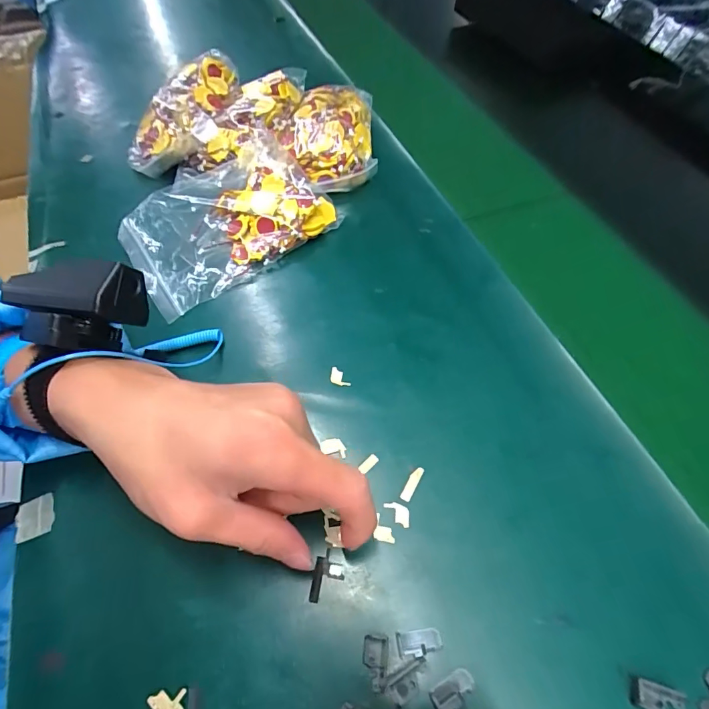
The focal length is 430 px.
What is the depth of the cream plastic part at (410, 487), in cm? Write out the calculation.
Endpoints: (421, 467), (403, 501)
True size ≈ 2.3 cm
Size in the image = sqrt((421 - 403)^2 + (501 - 467)^2) = 38 px
Depth = focal length * true size / size in the image = 430 * 2.3 / 38 = 26.0 cm
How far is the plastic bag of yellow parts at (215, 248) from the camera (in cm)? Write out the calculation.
Endpoints: (148, 297), (328, 199)
True size ≈ 17.3 cm
Size in the image = sqrt((328 - 148)^2 + (297 - 199)^2) = 205 px
Depth = focal length * true size / size in the image = 430 * 17.3 / 205 = 36.3 cm
